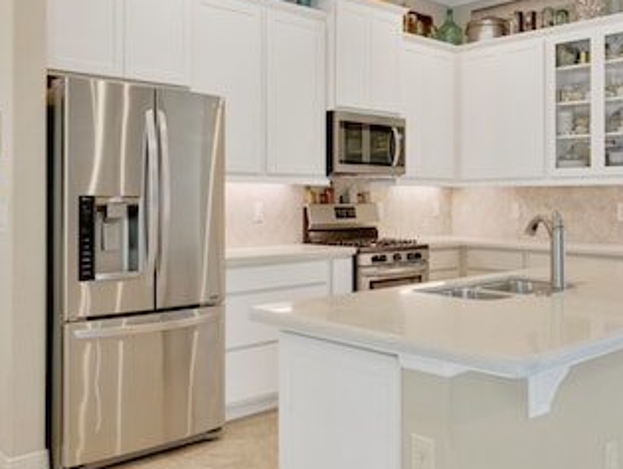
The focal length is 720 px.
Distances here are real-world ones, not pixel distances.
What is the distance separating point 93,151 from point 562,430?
91.5 inches

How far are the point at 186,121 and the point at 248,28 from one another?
1029mm

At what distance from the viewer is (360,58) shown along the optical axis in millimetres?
4857

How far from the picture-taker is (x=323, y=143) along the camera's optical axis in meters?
4.79

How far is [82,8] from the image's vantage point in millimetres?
3526

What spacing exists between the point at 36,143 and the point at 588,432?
2.54 meters

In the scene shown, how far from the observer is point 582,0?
16.0ft

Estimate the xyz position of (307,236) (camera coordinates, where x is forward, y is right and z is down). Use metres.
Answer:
(5.04, -0.01, 0.01)

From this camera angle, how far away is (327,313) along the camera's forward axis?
6.68ft

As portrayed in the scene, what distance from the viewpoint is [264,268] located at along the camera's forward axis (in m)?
4.17

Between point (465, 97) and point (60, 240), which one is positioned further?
point (465, 97)

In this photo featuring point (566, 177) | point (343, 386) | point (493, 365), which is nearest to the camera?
point (493, 365)

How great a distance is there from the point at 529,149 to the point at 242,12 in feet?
7.67

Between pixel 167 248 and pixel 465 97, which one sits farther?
pixel 465 97

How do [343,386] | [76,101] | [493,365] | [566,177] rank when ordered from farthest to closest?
[566,177] → [76,101] → [343,386] → [493,365]

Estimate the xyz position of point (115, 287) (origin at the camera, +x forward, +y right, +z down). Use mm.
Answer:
(3437, -885, 235)

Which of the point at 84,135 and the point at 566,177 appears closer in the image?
the point at 84,135

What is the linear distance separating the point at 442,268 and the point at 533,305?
3.12 meters

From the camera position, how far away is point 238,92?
171 inches

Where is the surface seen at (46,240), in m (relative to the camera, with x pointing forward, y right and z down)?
(3.37, -1.17, 0.02)

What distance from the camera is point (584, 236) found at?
527 cm

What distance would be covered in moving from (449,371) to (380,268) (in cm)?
297

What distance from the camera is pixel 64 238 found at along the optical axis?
3.30 m
